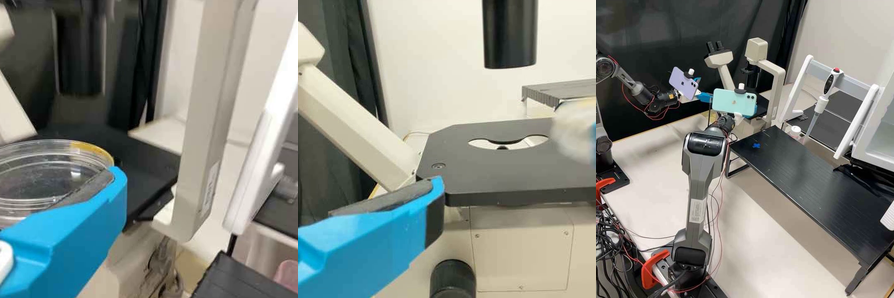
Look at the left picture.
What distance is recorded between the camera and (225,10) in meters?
0.190

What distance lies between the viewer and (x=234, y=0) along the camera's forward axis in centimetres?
18.5

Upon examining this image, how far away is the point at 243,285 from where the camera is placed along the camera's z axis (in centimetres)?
24.2

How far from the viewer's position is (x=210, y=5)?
194 mm

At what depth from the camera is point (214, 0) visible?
0.627ft

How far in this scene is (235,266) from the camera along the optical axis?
0.853 feet
